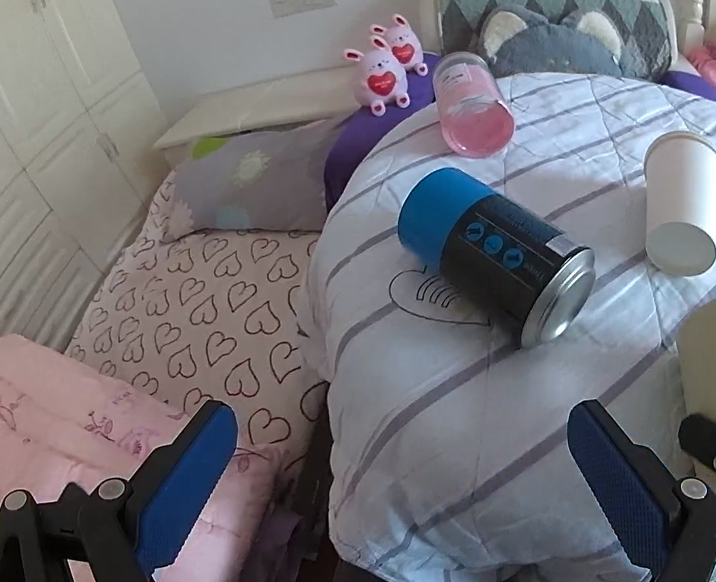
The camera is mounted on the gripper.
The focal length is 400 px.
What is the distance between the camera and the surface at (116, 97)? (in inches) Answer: 58.1 inches
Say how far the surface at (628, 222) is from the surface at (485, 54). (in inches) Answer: 32.5 inches
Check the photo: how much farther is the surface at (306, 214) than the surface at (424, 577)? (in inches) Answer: 29.6 inches
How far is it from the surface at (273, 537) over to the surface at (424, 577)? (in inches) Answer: 13.7 inches
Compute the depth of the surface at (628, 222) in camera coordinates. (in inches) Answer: 9.8 inches
